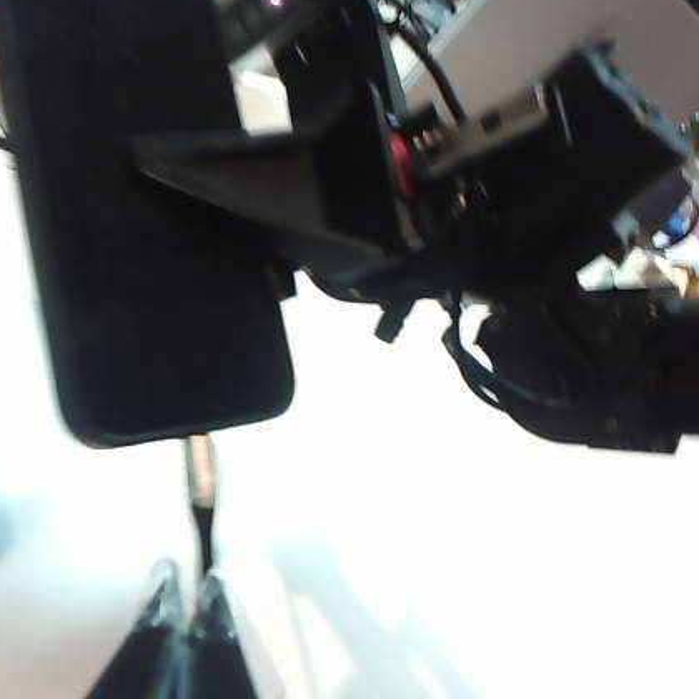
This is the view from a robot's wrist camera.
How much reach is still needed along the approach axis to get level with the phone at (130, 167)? 0.133 m
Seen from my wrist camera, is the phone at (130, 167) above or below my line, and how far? Up 0.011 m
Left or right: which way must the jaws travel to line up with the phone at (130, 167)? Left
